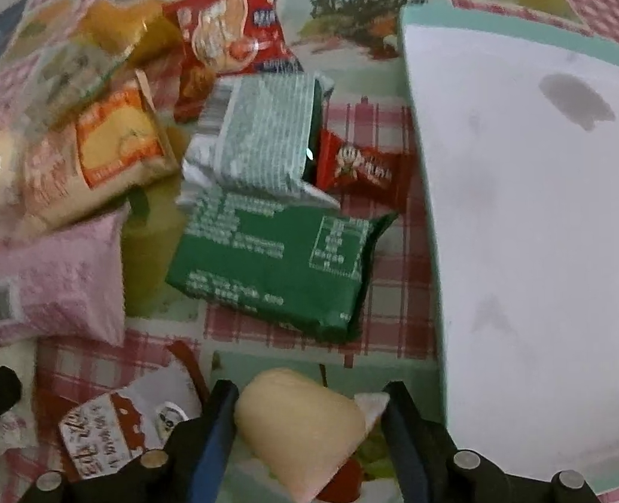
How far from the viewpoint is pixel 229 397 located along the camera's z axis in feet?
0.332

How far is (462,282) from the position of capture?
13.7 centimetres

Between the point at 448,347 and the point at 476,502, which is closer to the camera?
the point at 476,502

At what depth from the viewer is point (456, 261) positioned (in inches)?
5.52

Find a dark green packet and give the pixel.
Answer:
(281, 266)

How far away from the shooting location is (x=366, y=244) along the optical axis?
0.127 m

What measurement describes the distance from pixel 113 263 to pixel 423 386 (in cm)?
13.2

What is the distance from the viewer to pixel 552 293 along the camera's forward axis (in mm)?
131

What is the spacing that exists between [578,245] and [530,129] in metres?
0.064

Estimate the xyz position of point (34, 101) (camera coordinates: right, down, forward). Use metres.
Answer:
(-0.228, -0.135, 0.227)

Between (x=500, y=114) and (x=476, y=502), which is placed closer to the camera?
(x=476, y=502)

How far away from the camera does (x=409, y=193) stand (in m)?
0.155

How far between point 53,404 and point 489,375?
0.202 meters

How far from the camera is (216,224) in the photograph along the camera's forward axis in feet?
0.436

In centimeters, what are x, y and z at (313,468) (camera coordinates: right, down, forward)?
(0.1, 5.9, 8.9)

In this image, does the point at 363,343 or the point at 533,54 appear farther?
the point at 533,54

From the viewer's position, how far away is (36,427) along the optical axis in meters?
0.131

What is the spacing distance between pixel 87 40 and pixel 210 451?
0.287 metres

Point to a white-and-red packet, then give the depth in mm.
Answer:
[119,427], 111 mm

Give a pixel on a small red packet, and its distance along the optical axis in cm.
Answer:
[358,166], 14.5 cm

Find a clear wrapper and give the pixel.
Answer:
(299,433)
